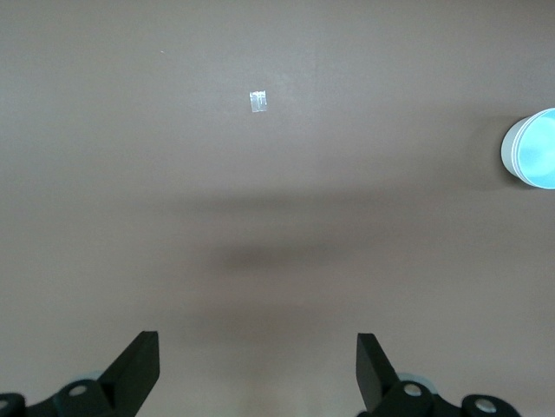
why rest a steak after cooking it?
Resting lets the juices settle back into the meat so fewer run out when you cut it.
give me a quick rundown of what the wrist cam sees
The view is mostly a plain greyish-beige surface with soft shadows on it. A round container is partly cut off at the right edge, and a small shiny square patch sits near the top middle. Two black gripper fingers poke in from the bottom corners.
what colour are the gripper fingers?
The gripper fingers are black.
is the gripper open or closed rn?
Open
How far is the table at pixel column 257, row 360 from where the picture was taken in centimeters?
62.6 centimetres
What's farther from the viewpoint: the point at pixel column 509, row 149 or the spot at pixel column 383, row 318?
The spot at pixel column 383, row 318
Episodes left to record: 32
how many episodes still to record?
32 episodes
